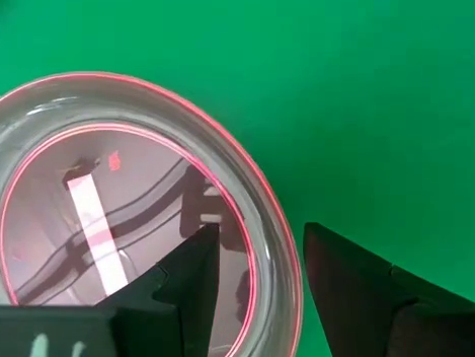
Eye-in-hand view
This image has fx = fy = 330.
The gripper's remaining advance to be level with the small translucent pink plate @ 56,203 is 3.9 cm.
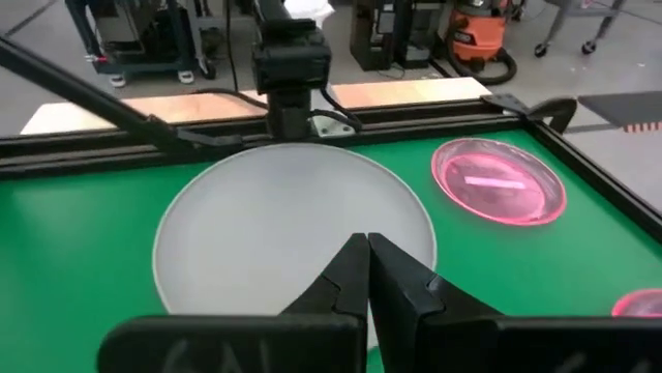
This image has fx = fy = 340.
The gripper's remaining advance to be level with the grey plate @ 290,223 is 21.5 cm.
